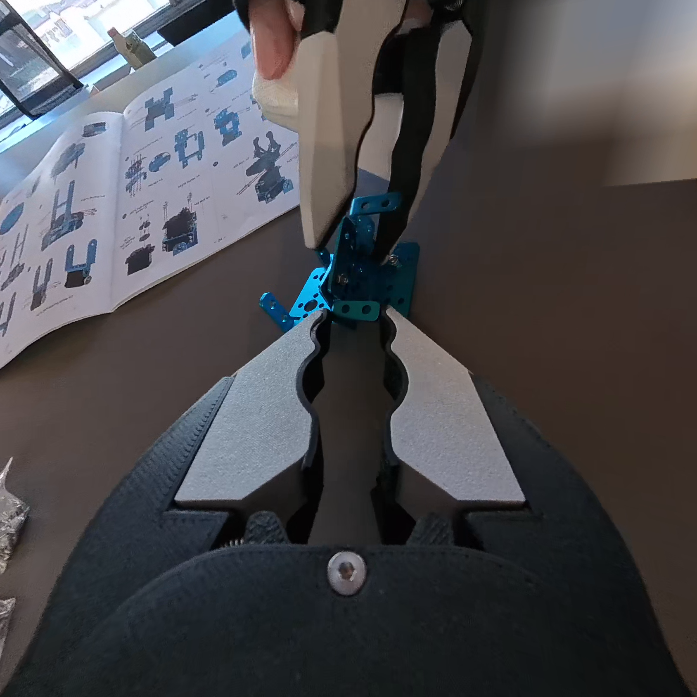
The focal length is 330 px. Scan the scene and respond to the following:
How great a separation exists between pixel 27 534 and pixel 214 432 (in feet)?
0.761

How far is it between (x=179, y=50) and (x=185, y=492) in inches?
20.85

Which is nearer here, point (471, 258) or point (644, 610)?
point (644, 610)

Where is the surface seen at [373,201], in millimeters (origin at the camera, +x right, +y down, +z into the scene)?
(12, -67, 150)

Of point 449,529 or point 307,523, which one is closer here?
point 449,529

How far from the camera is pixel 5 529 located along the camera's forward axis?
0.210 meters

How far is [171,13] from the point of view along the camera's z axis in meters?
2.541

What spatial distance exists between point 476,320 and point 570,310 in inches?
1.49

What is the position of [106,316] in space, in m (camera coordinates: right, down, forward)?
(-0.186, -0.025, 0.262)

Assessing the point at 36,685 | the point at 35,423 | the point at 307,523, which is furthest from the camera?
the point at 35,423

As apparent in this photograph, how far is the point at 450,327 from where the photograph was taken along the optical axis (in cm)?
15.6

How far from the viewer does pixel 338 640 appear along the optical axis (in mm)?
45

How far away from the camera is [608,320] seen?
0.432 ft

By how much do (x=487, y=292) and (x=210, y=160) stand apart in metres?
0.259

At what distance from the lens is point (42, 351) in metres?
0.278

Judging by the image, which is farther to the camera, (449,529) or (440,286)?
(440,286)

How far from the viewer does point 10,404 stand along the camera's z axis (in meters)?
0.268

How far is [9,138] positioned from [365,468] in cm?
277.5

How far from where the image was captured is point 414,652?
0.043m

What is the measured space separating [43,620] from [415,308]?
0.152 metres

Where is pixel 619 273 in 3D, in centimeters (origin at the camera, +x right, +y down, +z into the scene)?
(11.4, -3.2, 13.6)

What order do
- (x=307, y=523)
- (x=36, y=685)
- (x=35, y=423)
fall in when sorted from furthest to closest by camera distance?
(x=35, y=423), (x=307, y=523), (x=36, y=685)

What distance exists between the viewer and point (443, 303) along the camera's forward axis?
0.161 meters
